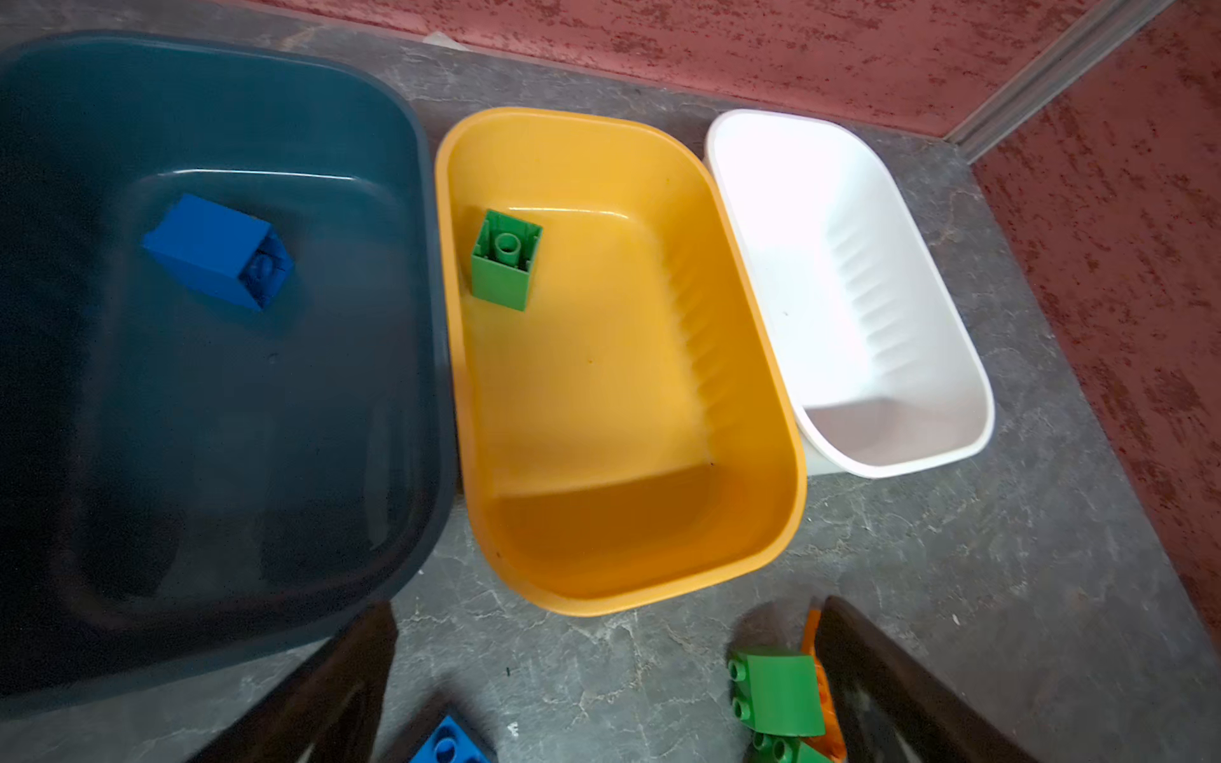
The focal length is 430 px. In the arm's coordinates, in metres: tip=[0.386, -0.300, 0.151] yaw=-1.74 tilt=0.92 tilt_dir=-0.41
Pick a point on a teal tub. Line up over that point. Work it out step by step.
Teal tub: at (230, 428)
Spot straight below the gripper: (542, 608)
Gap right in the image ≈ -0.140 m
Gap up in the image ≈ 0.071 m
Image right, in the arm's axes = (cos(yaw), sin(yaw)) = (cos(-1.74), sin(-1.74)) = (-0.168, -0.986)
Image up, in the arm's axes = (-sin(yaw), cos(yaw)) = (0.986, -0.168)
Move = gap right × image right + gap up × image up = -0.140 × (-0.168, -0.986) + 0.071 × (0.986, -0.168) = (0.094, 0.126) m
Goal = tip + move = (0.386, -0.300) + (0.094, 0.126) = (0.480, -0.174) m
Distance to move = √(0.094² + 0.126²) = 0.157 m
Lined up to begin with (within 0.02 m)? 0.157 ≥ 0.02, so no
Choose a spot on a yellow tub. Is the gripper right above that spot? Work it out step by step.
Yellow tub: at (594, 397)
Spot straight below the gripper: (542, 608)
Gap right in the image ≈ 0.037 m
Gap up in the image ≈ 0.105 m
Image right, in the arm's axes = (cos(yaw), sin(yaw)) = (cos(-1.74), sin(-1.74)) = (-0.168, -0.986)
Image up, in the arm's axes = (-sin(yaw), cos(yaw)) = (0.986, -0.168)
Move = gap right × image right + gap up × image up = 0.037 × (-0.168, -0.986) + 0.105 × (0.986, -0.168) = (0.097, -0.054) m
Goal = tip + move = (0.386, -0.300) + (0.097, -0.054) = (0.483, -0.354) m
Distance to move = √(0.097² + (-0.054)²) = 0.111 m
Lined up (within 0.02 m)? 0.111 ≥ 0.02, so no
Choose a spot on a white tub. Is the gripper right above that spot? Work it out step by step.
White tub: at (858, 296)
Spot straight below the gripper: (542, 608)
Gap right in the image ≈ 0.258 m
Gap up in the image ≈ 0.206 m
Image right, in the arm's axes = (cos(yaw), sin(yaw)) = (cos(-1.74), sin(-1.74)) = (-0.168, -0.986)
Image up, in the arm's axes = (-sin(yaw), cos(yaw)) = (0.986, -0.168)
Move = gap right × image right + gap up × image up = 0.258 × (-0.168, -0.986) + 0.206 × (0.986, -0.168) = (0.160, -0.289) m
Goal = tip + move = (0.386, -0.300) + (0.160, -0.289) = (0.546, -0.589) m
Distance to move = √(0.160² + (-0.289)²) = 0.330 m
Lined up (within 0.02 m)? 0.330 ≥ 0.02, so no
